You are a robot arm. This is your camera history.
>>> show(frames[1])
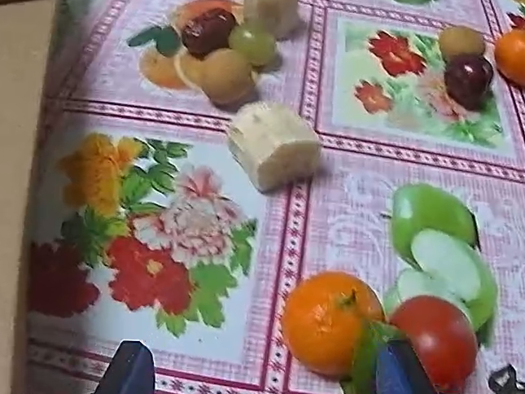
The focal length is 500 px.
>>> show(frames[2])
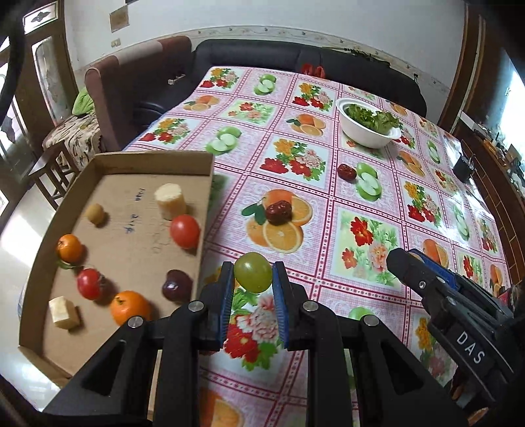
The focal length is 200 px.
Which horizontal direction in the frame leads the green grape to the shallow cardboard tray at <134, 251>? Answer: left
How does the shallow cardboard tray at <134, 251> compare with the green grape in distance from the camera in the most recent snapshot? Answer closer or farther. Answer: farther
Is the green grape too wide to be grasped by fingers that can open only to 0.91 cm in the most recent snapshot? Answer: yep
